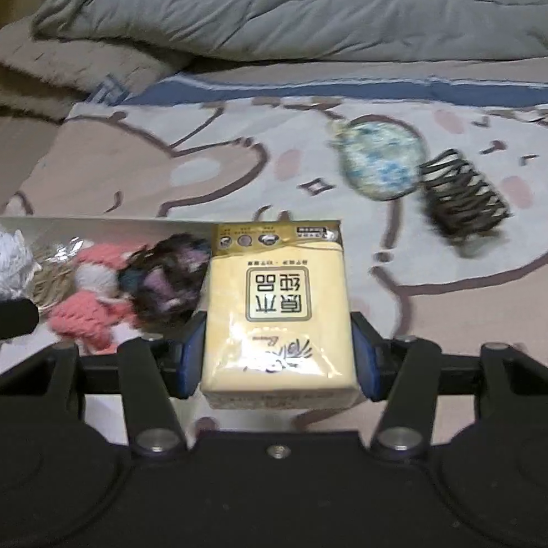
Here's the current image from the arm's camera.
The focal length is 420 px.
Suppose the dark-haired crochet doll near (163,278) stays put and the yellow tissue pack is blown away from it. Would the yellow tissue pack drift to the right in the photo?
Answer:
Yes.
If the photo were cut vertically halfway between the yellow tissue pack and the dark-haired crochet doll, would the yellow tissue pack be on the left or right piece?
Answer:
Right.
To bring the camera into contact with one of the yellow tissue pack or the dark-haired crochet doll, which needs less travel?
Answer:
The yellow tissue pack.
